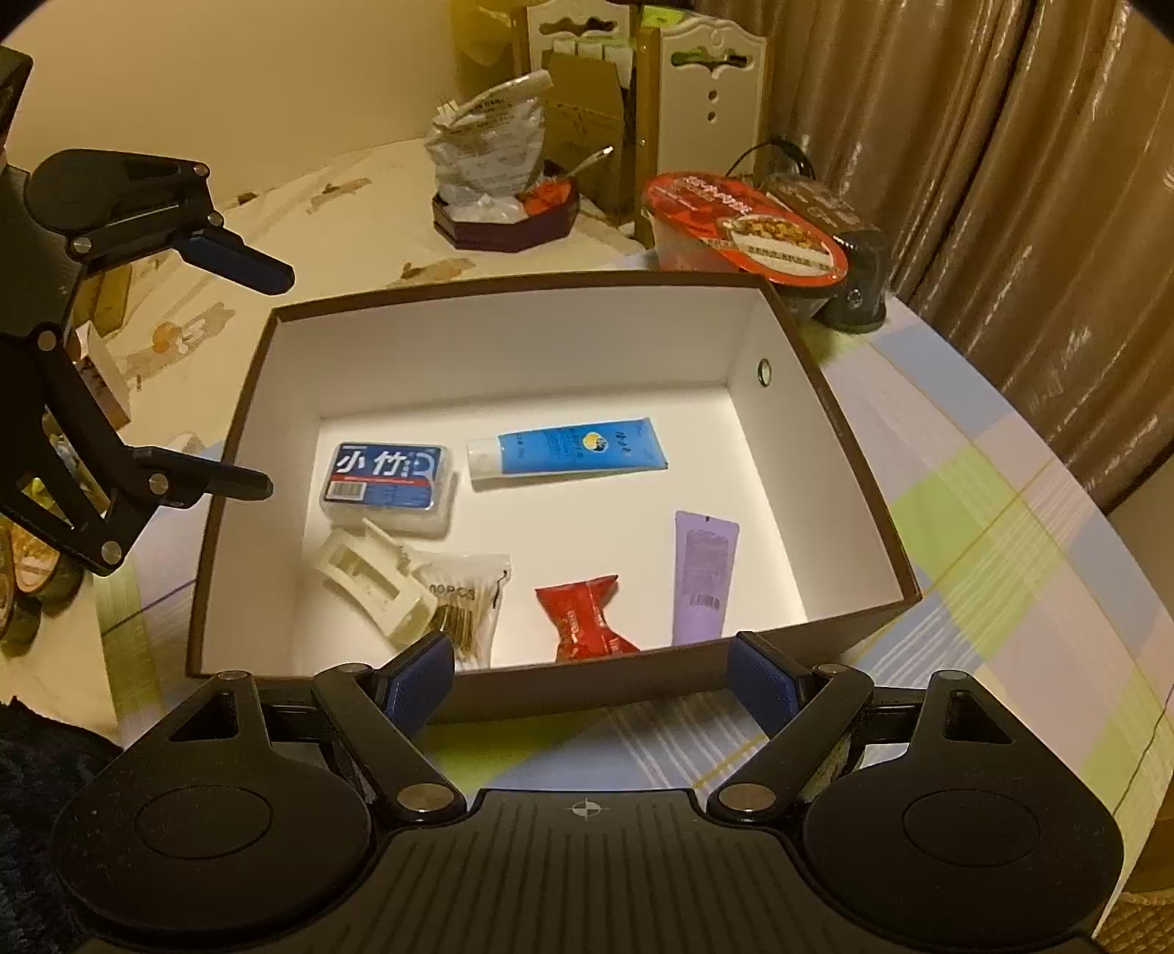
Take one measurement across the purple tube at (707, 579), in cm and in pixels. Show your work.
True size ~ 3.5 cm
Edge pixels: (674, 578), (731, 580)
Apparent size = sqrt((731 - 674)**2 + (580 - 578)**2) = 57 px
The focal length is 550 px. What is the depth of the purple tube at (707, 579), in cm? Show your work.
Distance = focal length * true size / apparent size = 550 * 3.5 / 57 = 33.8 cm
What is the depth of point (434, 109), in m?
1.28
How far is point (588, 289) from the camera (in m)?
0.34
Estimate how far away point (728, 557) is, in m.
0.35
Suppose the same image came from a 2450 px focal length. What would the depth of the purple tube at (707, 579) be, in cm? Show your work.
Distance = focal length * true size / apparent size = 2450 * 3.5 / 57 = 150.4 cm
